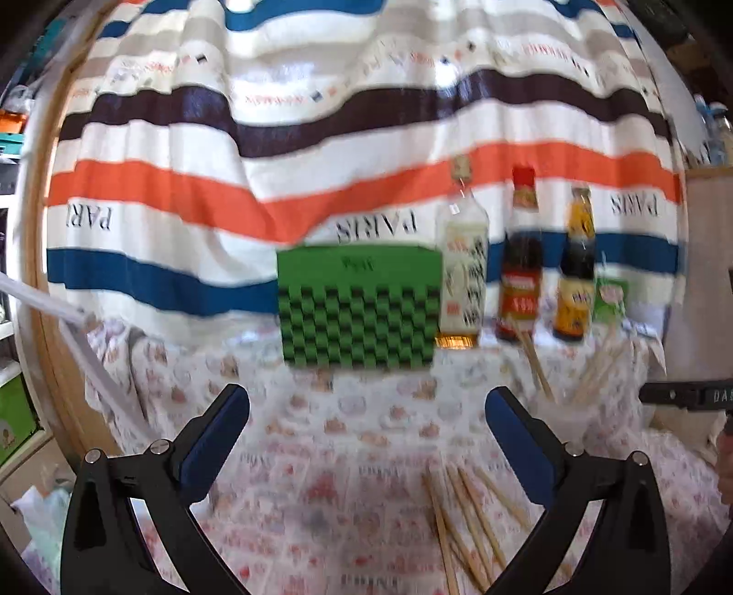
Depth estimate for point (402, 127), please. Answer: 32.2 cm
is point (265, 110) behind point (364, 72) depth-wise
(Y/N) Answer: Y
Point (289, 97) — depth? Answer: 32.6 cm
